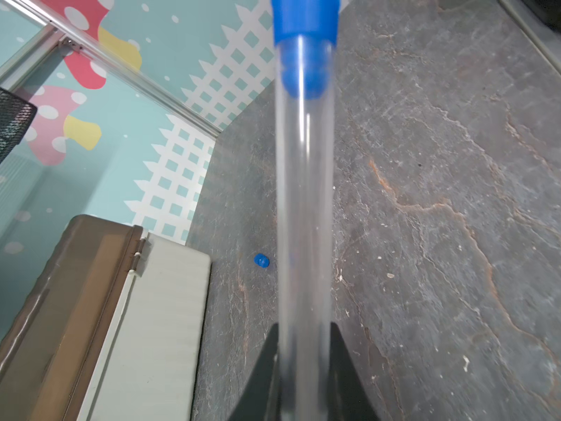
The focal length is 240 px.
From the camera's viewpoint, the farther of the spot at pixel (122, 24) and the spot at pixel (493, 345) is the spot at pixel (122, 24).
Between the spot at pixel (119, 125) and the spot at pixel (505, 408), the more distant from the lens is the spot at pixel (119, 125).
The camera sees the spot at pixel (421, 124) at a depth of 24 centimetres.
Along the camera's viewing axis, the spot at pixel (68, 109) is 62 centimetres out.
